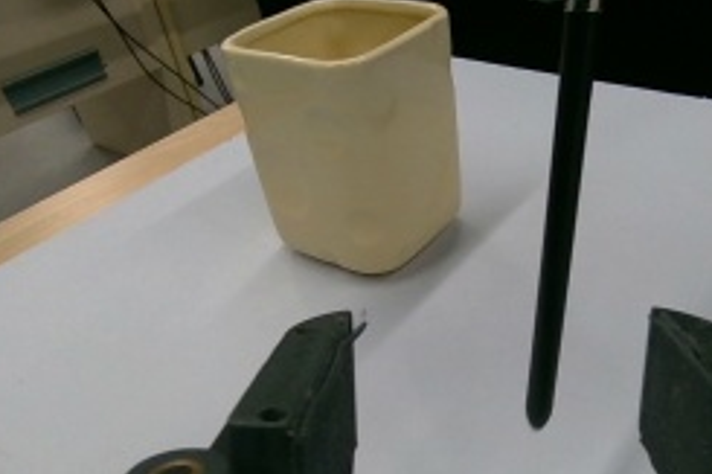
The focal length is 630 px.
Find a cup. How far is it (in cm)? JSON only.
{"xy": [338, 68], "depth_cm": 24.3}
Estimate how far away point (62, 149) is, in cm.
190.0
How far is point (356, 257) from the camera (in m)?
0.307
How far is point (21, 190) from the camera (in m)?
1.732
